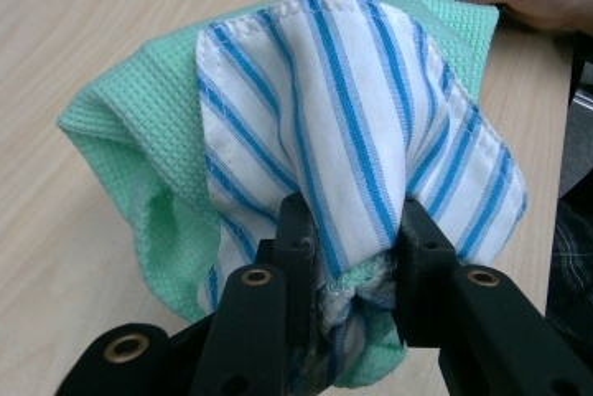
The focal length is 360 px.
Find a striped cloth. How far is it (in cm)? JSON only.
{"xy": [343, 121], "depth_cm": 8.6}
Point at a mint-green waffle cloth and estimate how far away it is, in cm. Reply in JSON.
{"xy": [157, 124], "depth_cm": 10.5}
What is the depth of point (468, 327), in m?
0.062
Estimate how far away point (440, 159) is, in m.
0.102
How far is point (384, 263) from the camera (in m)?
0.088
